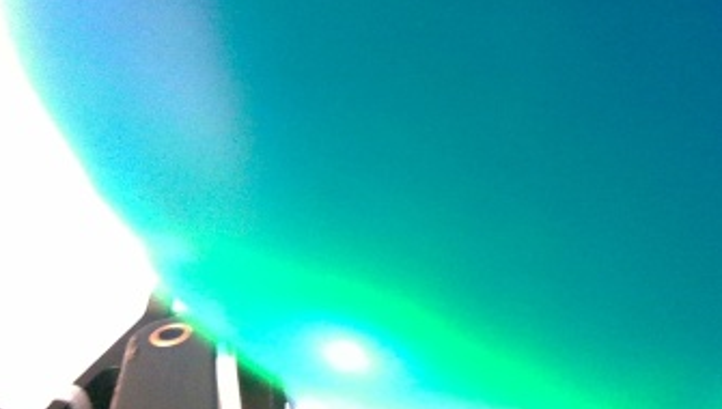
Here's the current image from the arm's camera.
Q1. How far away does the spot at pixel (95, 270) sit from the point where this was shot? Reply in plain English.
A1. The camera sees the spot at pixel (95, 270) at a depth of 198 mm.

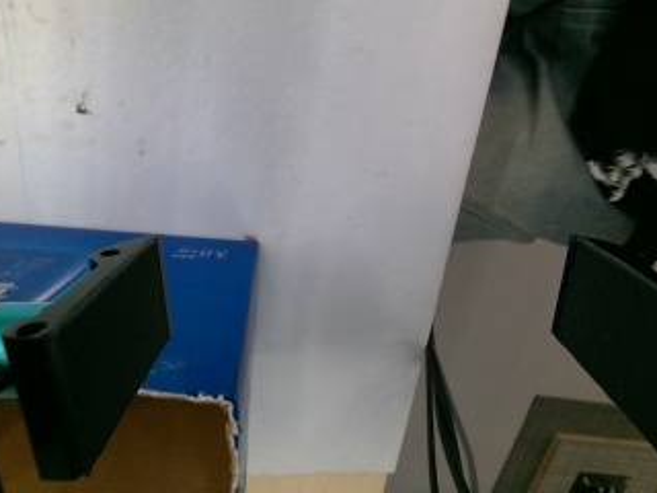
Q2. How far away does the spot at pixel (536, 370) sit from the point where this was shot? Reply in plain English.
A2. The camera sees the spot at pixel (536, 370) at a depth of 1370 mm.

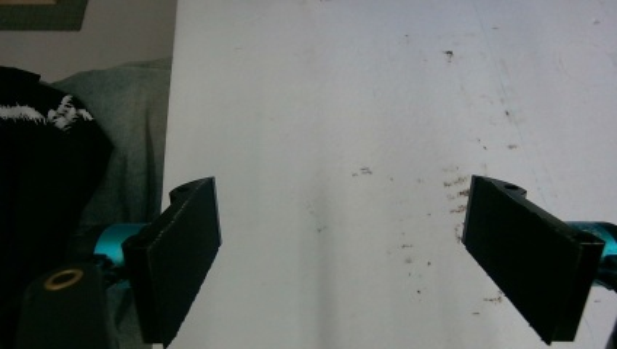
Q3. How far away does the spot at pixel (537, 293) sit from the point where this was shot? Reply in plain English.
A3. The camera sees the spot at pixel (537, 293) at a depth of 73 mm.

